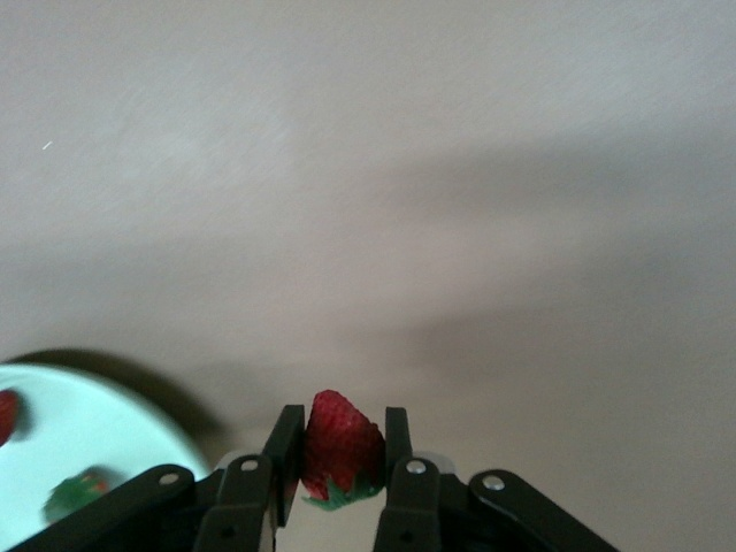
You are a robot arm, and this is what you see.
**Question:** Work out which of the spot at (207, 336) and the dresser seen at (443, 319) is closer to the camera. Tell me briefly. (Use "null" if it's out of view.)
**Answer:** null

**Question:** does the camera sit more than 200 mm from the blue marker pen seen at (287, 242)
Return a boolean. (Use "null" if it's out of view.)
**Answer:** null

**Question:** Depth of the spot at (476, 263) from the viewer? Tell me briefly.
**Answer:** Maybe 230 mm.

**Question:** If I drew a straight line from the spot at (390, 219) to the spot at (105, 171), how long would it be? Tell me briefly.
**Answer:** About 146 mm apart.

